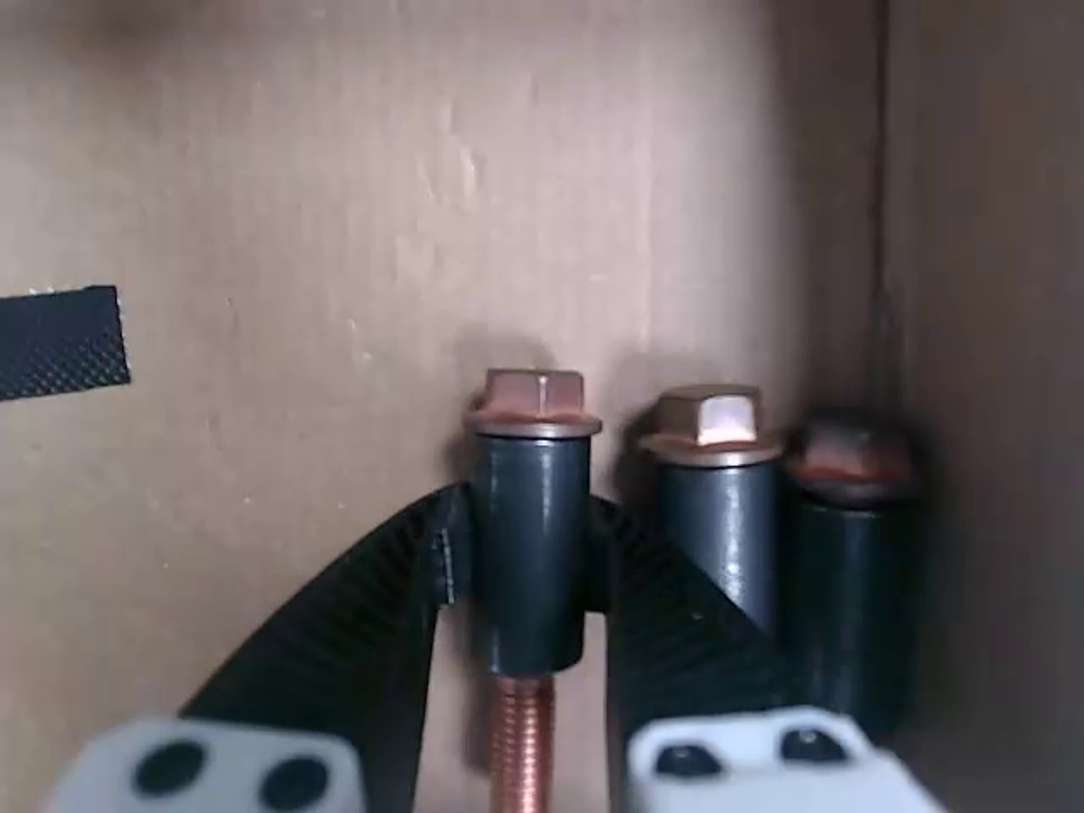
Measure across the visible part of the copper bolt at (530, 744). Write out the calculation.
Physical span ≈ 1.0 cm
Endpoints: (490, 744), (553, 744)
Span in the image = 553 - 490 = 63 px
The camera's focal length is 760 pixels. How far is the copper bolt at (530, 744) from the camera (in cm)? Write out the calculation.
Depth = focal length · physical span / span in the image = 760 · 1.0 / 63 = 12.1 cm
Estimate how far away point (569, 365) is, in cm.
13.0
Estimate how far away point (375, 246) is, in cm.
12.6
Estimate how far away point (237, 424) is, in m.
0.13
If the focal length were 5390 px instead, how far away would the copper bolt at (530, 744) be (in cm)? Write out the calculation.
Depth = focal length · physical span / span in the image = 5390 · 1.0 / 63 = 85.6 cm
